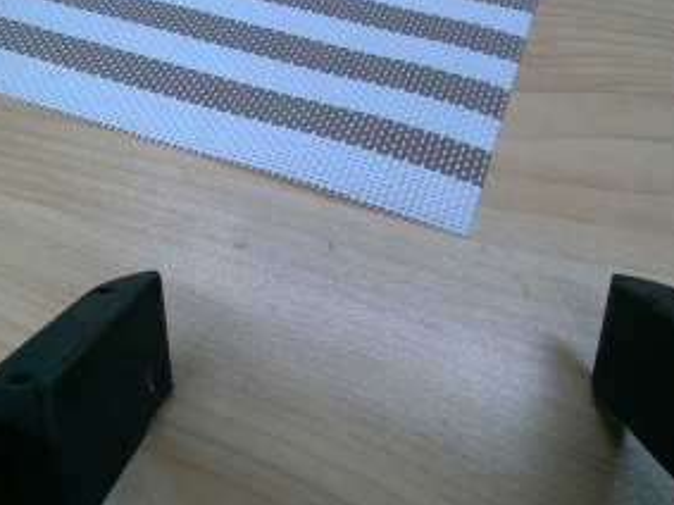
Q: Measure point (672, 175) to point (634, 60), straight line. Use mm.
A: approximately 41 millimetres
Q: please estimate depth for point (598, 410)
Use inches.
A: approximately 3.9 inches
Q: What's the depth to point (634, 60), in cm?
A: approximately 14.7 centimetres
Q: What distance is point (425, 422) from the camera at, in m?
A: approximately 0.098 metres
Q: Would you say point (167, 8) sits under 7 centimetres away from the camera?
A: no
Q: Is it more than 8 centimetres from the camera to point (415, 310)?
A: yes
